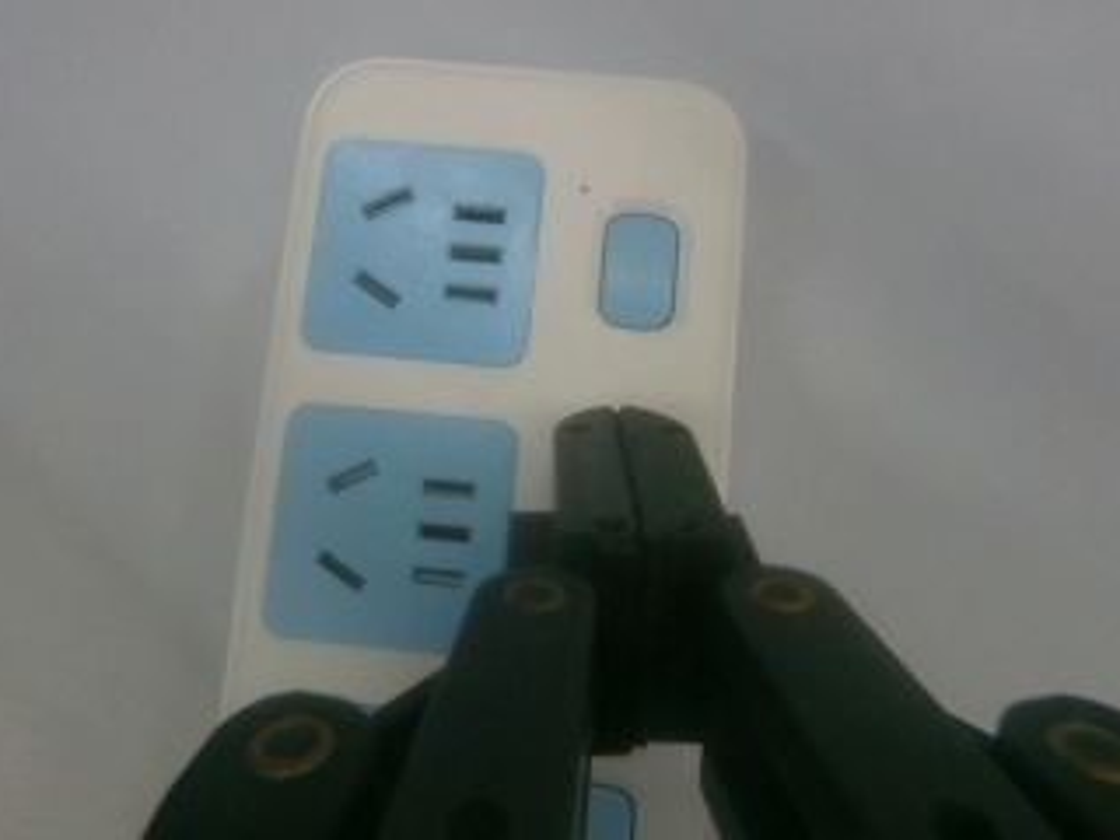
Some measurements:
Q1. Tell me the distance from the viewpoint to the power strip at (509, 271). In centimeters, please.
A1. It's roughly 11.6 centimeters from the lens.

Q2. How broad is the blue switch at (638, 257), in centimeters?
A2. Something like 1.1 centimeters.

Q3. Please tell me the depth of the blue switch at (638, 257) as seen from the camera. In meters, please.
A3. The camera is 0.116 meters from the blue switch at (638, 257).

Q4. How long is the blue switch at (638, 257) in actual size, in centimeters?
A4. 1.8 centimeters.

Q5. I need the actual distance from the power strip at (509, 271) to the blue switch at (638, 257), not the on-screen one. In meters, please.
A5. The distance is about 0.020 meters.

